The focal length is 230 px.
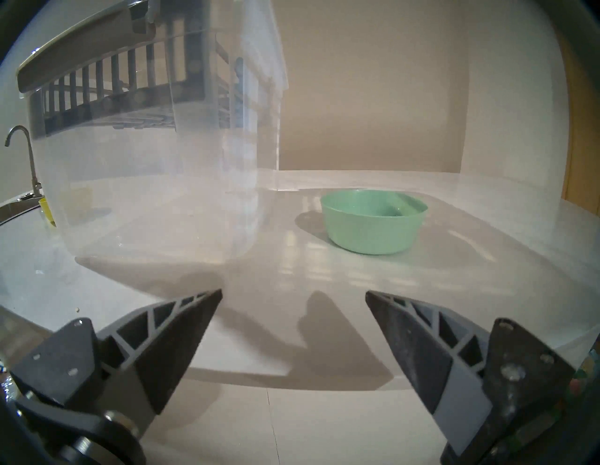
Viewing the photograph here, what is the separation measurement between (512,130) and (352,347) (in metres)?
1.180

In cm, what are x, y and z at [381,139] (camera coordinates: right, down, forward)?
(42.0, -44.5, 109.2)

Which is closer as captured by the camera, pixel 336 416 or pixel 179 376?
pixel 179 376

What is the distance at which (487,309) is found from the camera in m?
0.149

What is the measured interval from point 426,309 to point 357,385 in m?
0.060

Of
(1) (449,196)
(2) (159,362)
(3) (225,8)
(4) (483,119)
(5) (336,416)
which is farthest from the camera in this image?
(4) (483,119)

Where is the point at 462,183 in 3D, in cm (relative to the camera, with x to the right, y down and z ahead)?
(50.9, -14.2, 64.6)

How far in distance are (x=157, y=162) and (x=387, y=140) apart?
1.141 metres

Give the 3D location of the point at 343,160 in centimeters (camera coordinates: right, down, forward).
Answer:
(23.8, -34.9, 114.0)

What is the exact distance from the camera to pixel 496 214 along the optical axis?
1.194 ft

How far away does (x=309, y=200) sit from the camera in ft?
1.488

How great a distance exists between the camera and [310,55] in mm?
961

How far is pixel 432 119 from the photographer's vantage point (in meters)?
1.038

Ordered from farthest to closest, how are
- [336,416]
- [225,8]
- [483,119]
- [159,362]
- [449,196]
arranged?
1. [483,119]
2. [449,196]
3. [225,8]
4. [336,416]
5. [159,362]

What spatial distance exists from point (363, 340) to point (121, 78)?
25.7 centimetres

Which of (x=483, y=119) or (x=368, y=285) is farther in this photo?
(x=483, y=119)

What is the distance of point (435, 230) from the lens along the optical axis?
0.976ft

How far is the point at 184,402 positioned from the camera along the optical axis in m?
0.098

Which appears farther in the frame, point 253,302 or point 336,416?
point 253,302

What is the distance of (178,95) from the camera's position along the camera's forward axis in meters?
0.154

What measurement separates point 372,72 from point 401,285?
114.1 centimetres

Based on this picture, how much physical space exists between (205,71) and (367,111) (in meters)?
1.083

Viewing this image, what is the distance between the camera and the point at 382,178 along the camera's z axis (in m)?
0.704
